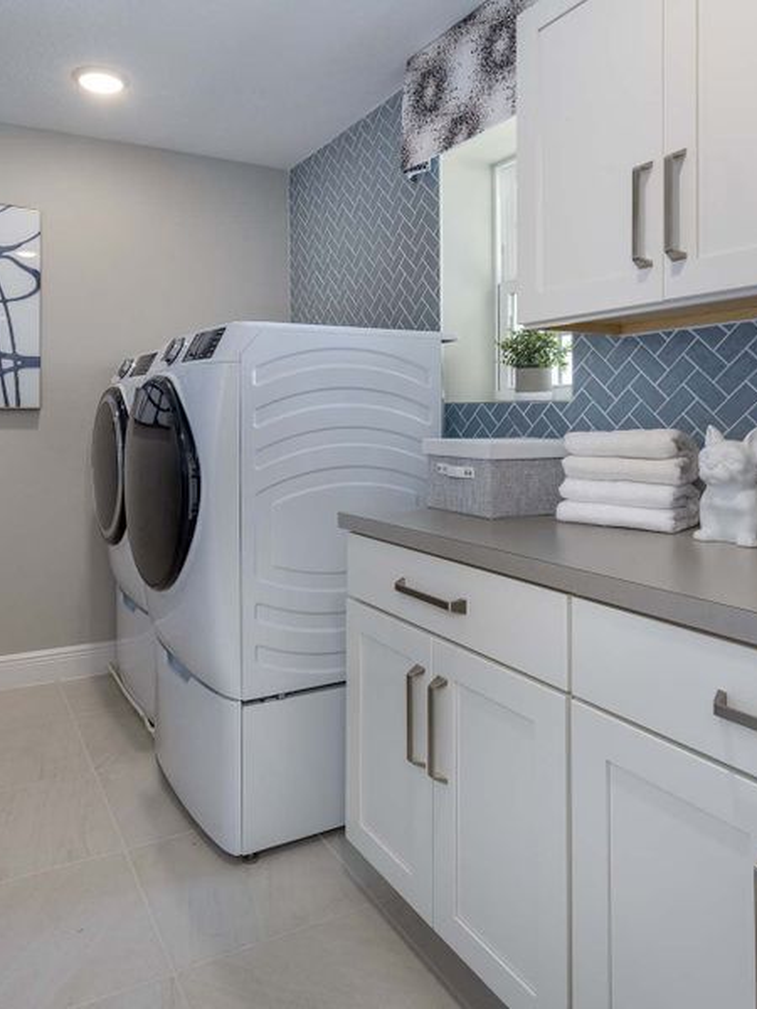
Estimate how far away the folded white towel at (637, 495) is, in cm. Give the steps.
Endpoints: (558, 490), (696, 498)
Physical size: about 27.8 cm
Size in pixels = sqrt((696 - 558)^2 + (498 - 490)^2) = 138 px
Focal length: about 740 px
Distance from the camera = focal length * physical size / size in pixels = 740 * 27.8 / 138 = 149.1 cm
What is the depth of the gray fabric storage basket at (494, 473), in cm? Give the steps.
Endpoints: (424, 475), (564, 475)
Physical size: about 31.8 cm
Size in pixels = 564 - 424 = 140 px
Distance from the camera = focal length * physical size / size in pixels = 740 * 31.8 / 140 = 168.1 cm
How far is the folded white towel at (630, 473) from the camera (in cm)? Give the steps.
Endpoints: (563, 469), (697, 472)
Physical size: about 26.5 cm
Size in pixels = sqrt((697 - 563)^2 + (472 - 469)^2) = 134 px
Distance from the camera = focal length * physical size / size in pixels = 740 * 26.5 / 134 = 146.3 cm
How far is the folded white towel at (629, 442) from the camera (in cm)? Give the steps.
Endpoints: (563, 444), (693, 444)
Physical size: about 26.0 cm
Size in pixels = 693 - 563 = 130 px
Distance from the camera = focal length * physical size / size in pixels = 740 * 26.0 / 130 = 148.0 cm
